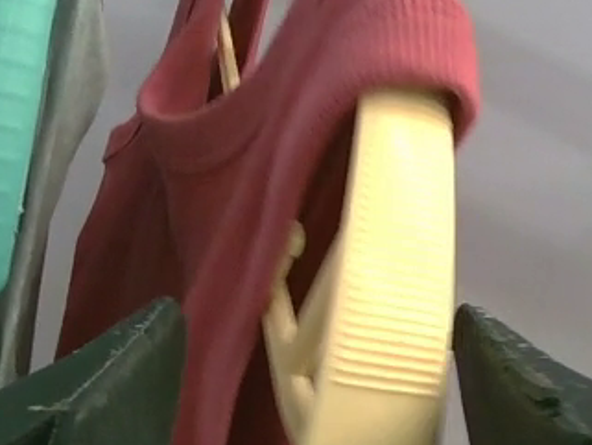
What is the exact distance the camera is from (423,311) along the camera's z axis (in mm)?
121

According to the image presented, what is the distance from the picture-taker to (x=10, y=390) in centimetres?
9.8

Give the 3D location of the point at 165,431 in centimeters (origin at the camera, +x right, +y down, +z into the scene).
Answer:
(-2.5, 4.0, 14.0)

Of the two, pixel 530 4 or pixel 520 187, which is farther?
pixel 520 187

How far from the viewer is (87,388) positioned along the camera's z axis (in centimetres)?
9.8

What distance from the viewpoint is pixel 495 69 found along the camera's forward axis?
42.8cm

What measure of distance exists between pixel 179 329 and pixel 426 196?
6.0cm

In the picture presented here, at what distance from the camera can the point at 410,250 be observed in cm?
12.4

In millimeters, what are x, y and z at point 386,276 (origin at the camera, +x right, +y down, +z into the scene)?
(16, 9, 123)

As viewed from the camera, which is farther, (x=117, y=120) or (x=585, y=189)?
(x=117, y=120)

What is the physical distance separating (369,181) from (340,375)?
1.33 inches

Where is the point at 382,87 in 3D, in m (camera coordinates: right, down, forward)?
(0.016, -0.025, 0.132)

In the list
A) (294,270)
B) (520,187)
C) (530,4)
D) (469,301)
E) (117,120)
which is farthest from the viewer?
(117,120)

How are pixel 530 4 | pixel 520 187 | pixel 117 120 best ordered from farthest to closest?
1. pixel 117 120
2. pixel 520 187
3. pixel 530 4

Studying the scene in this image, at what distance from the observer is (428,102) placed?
0.132 metres

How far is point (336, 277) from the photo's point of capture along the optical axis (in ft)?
0.412

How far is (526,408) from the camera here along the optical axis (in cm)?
10.3

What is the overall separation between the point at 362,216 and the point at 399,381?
0.029 meters

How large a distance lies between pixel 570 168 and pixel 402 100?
13.26 inches

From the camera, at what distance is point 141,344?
0.398 feet

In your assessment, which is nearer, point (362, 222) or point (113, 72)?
point (362, 222)

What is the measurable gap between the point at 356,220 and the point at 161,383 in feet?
0.157

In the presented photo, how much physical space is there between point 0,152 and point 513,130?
35.9cm
